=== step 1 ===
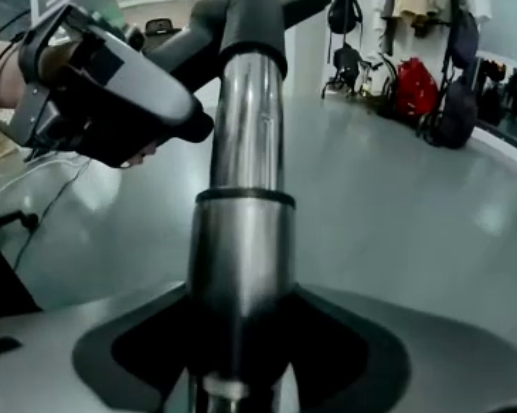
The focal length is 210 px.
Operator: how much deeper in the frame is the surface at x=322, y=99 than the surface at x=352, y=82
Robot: 286 millimeters.
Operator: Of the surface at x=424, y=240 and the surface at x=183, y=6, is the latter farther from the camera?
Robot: Yep.
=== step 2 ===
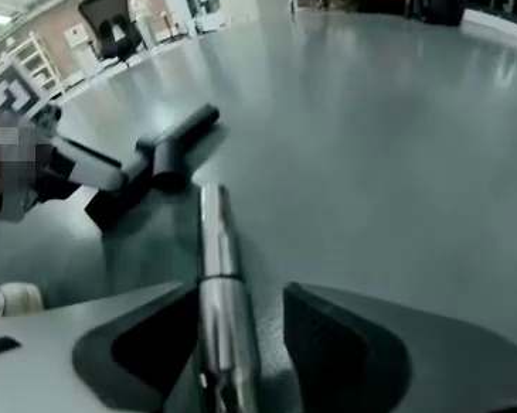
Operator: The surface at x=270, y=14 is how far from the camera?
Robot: 1815 millimeters.
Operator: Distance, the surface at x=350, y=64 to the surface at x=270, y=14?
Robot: 2166 millimeters.
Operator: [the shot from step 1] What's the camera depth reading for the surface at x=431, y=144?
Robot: 1190 millimeters.
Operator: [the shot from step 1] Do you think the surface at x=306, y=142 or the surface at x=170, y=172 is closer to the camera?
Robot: The surface at x=170, y=172.
